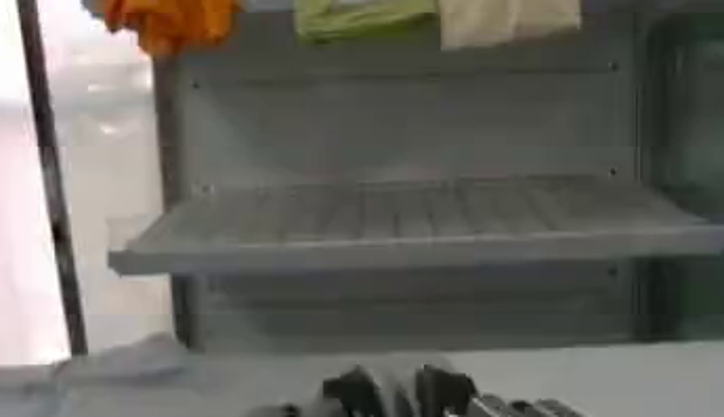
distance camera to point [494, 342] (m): 1.4
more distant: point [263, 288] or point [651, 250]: point [263, 288]
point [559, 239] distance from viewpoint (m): 1.0
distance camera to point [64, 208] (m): 0.9
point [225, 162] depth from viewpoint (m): 1.4
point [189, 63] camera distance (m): 1.3
